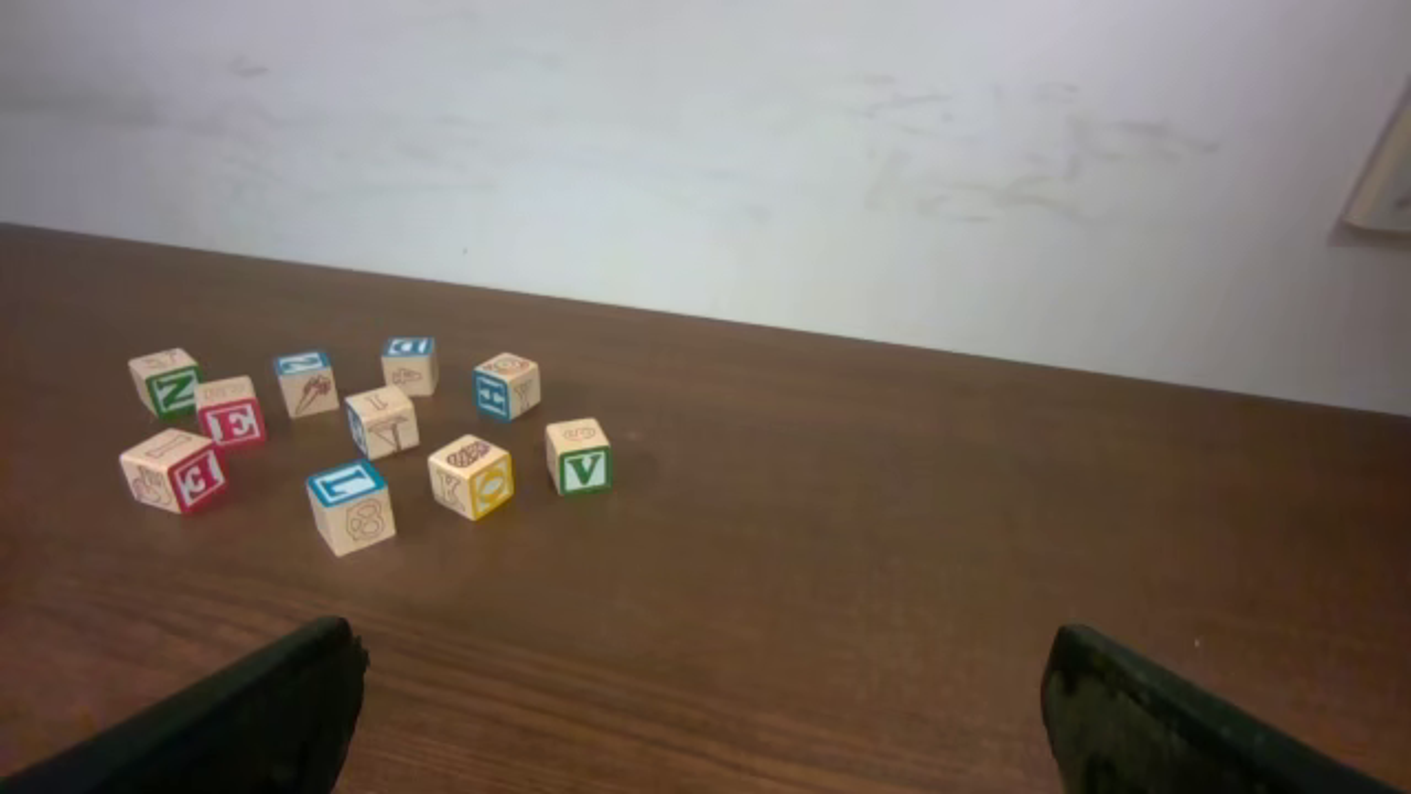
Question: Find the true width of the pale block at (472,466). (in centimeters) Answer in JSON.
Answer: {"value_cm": 4.6}

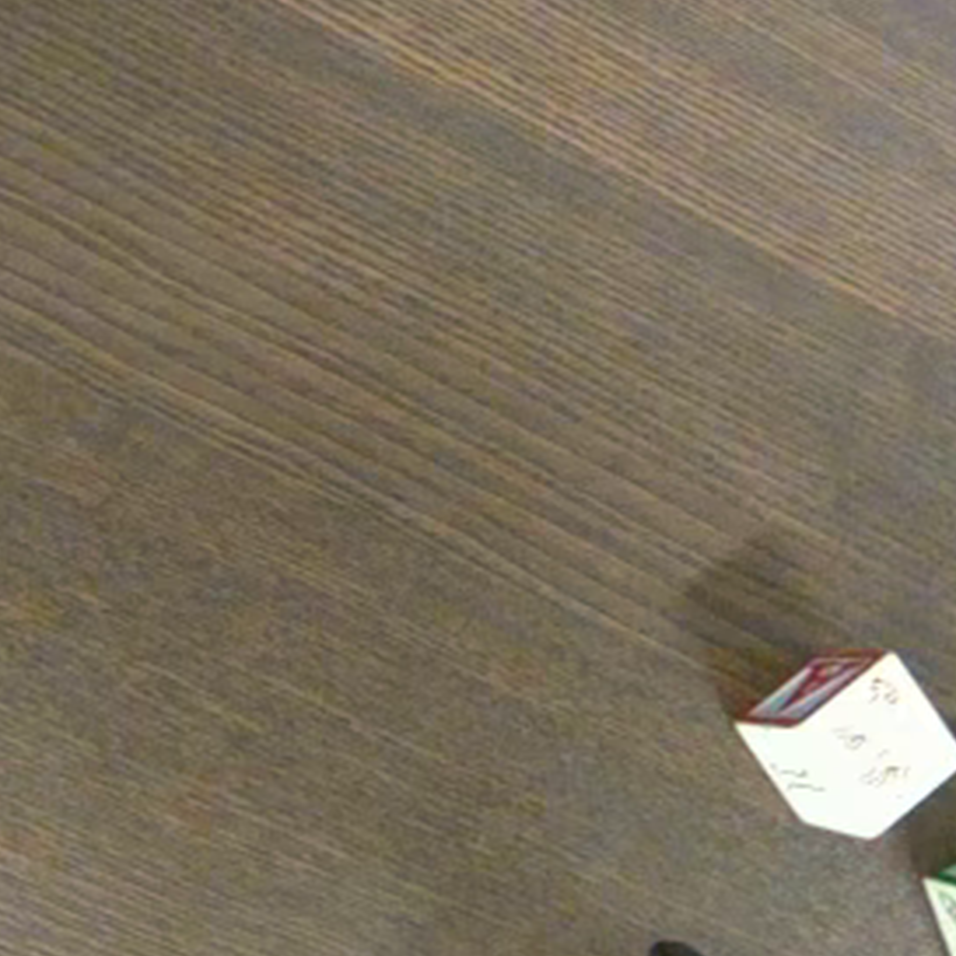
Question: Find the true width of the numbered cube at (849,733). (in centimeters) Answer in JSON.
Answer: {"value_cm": 3.7}

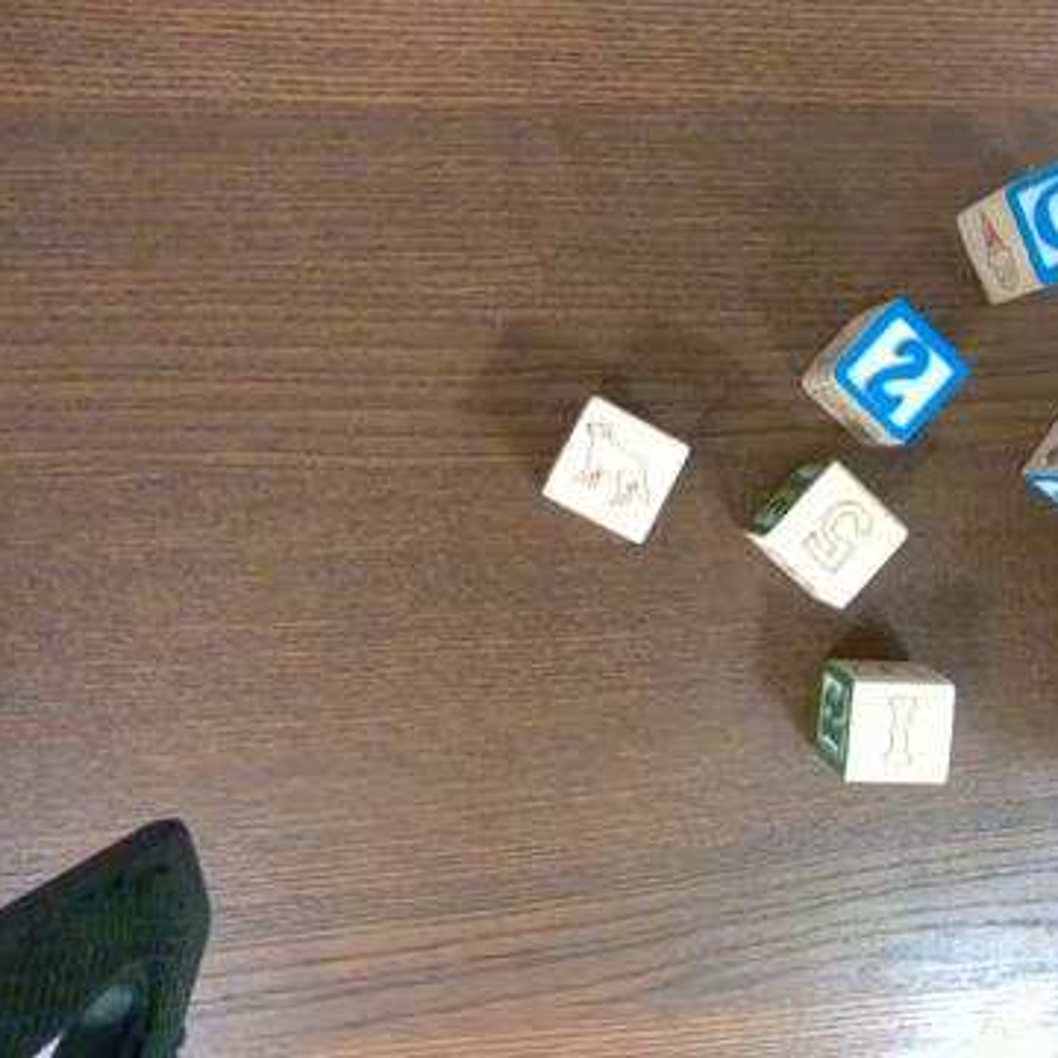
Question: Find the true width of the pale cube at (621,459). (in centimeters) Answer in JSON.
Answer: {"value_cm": 3.0}

